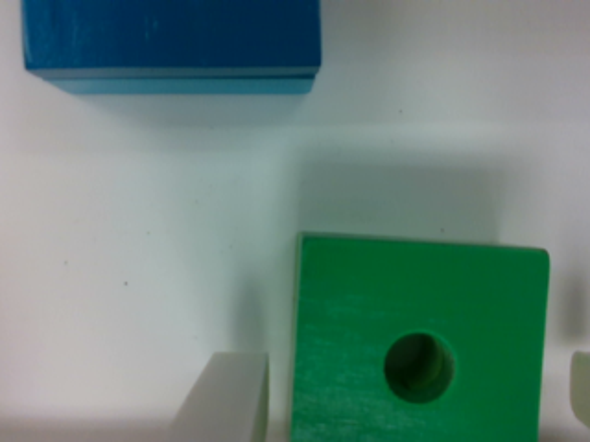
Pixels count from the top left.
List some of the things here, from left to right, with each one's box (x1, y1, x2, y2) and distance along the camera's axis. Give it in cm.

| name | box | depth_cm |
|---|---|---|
| blue block | [22, 0, 321, 83] | 13.0 |
| green block | [291, 236, 549, 442] | 15.4 |

